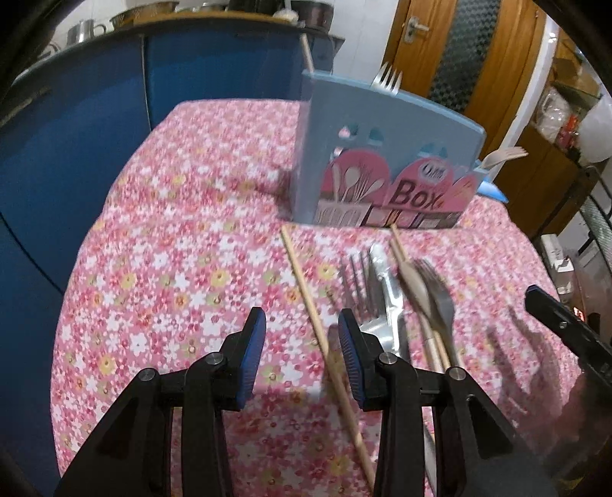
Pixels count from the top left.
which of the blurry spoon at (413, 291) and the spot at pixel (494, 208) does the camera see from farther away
spot at pixel (494, 208)

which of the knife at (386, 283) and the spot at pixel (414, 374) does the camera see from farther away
knife at (386, 283)

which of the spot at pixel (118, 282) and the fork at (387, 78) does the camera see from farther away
fork at (387, 78)

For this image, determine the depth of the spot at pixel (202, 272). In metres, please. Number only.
0.143

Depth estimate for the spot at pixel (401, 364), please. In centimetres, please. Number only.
7.2

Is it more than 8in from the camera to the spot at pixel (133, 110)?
Yes

